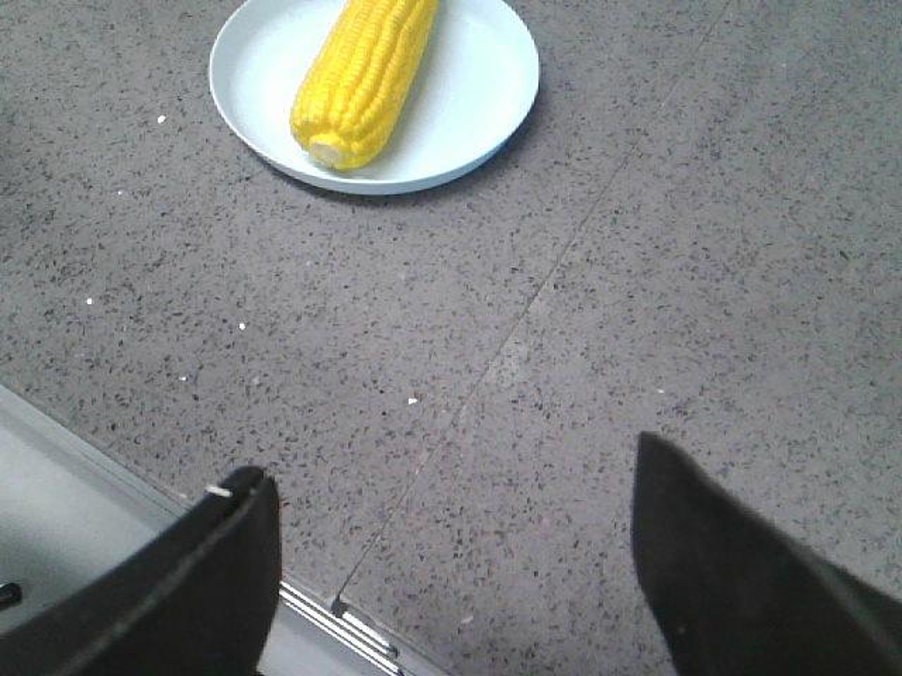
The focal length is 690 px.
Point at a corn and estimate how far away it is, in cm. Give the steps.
Location: (353, 95)
Edges: (319, 56), (408, 94)
Apparent size = √((408 − 319)² + (94 − 56)²) = 97 px
Real size ≈ 4.9 cm
Depth = focal length × real size / apparent size = 690 × 4.9 / 97 = 34.9 cm
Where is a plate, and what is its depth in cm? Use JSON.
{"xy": [474, 90], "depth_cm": 40.8}
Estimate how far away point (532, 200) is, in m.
0.371
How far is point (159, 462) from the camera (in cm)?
28.9
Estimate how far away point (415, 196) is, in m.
0.368
